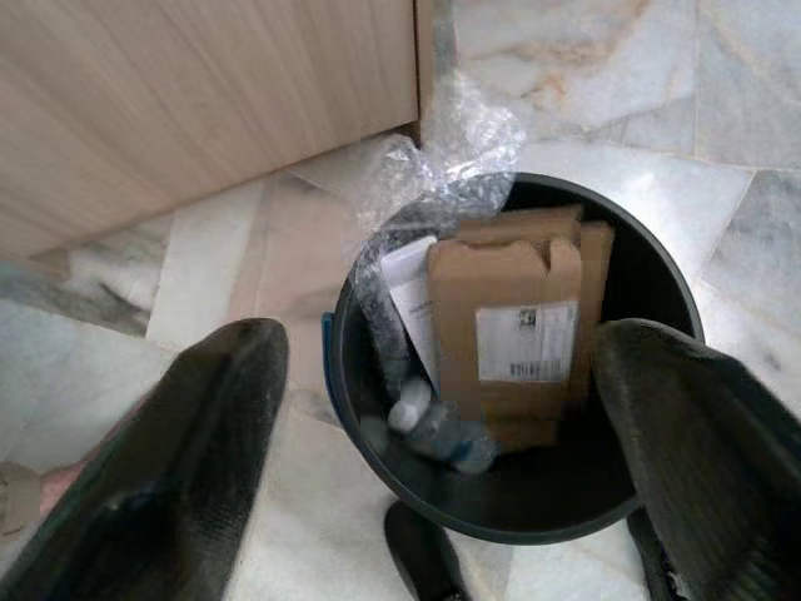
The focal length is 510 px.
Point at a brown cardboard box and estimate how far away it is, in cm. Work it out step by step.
Position in the image: (502, 297)
Opposite edges: (437, 334), (573, 331)
Apparent size = √((573 − 437)² + (334 − 331)²) = 136 px
Physical size ≈ 12.7 cm
Distance from the camera = focal length × physical size ÷ apparent size = 510 × 12.7 ÷ 136 = 47.6 cm
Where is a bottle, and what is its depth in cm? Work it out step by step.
Position in the image: (434, 432)
Opposite edges: (398, 399), (487, 468)
Apparent size = √((487 − 398)² + (468 − 399)²) = 113 px
Physical size ≈ 12.0 cm
Distance from the camera = focal length × physical size ÷ apparent size = 510 × 12.0 ÷ 113 = 54.2 cm
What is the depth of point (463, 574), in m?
0.622
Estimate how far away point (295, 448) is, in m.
0.667
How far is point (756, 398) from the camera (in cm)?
6.5
